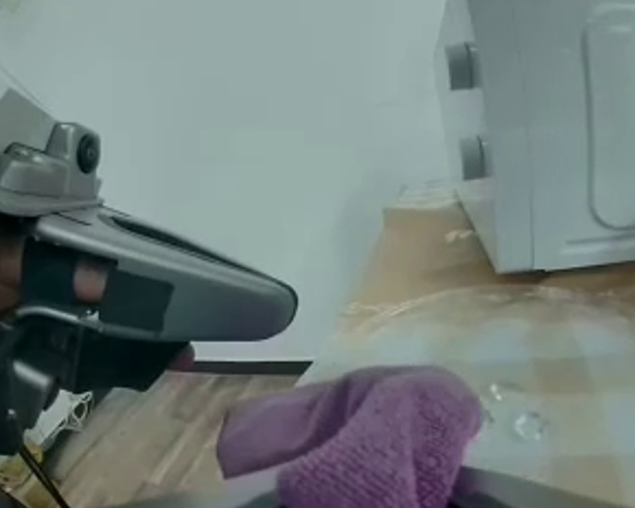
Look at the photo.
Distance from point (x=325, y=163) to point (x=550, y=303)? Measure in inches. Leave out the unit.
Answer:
35.1
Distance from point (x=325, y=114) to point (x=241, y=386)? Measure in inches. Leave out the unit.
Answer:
47.0
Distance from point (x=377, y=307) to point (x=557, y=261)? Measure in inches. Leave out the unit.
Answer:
6.3
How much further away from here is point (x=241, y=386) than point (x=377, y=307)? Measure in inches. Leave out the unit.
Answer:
46.2
